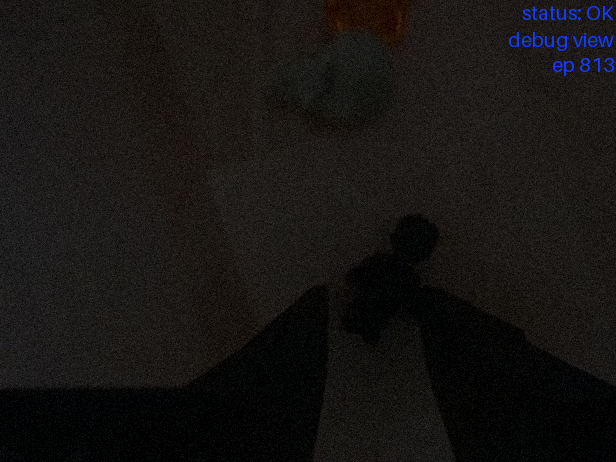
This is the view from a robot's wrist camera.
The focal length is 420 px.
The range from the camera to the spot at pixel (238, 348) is 4.7 in.
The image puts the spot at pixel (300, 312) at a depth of 3.4 in.
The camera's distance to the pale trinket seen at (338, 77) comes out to 4.1 in.
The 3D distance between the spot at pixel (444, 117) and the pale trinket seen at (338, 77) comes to 1.3 in.
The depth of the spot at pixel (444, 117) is 4.5 in.
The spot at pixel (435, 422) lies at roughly 4.3 in from the camera.
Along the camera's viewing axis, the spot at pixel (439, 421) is 4.3 in out.
